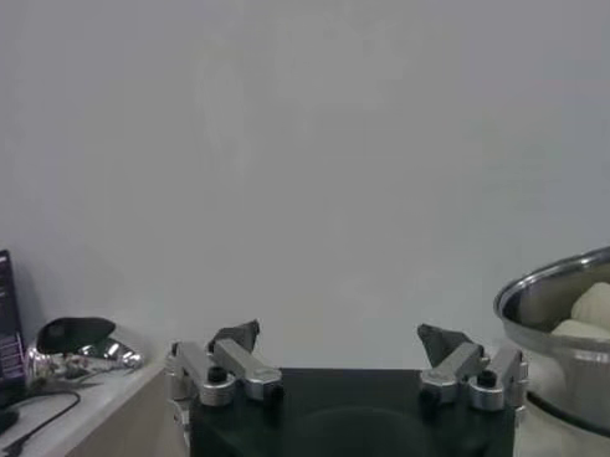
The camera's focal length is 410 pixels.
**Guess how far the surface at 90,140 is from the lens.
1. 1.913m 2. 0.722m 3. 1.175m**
2.

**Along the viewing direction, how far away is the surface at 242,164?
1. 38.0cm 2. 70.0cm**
2.

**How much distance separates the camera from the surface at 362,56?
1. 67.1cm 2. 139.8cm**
1.

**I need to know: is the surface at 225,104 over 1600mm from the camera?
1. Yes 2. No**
2.

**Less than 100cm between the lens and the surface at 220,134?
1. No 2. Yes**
2.

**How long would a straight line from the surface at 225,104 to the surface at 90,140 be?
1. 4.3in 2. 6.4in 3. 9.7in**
3.

